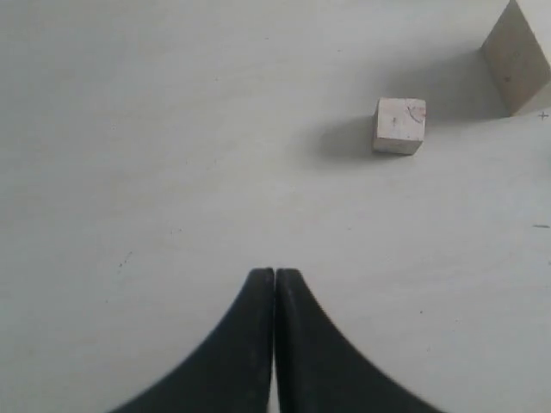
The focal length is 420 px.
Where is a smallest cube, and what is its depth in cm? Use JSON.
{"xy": [399, 133], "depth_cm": 36.9}
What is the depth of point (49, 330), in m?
0.397
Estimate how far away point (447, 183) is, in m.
0.391
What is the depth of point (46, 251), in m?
0.417
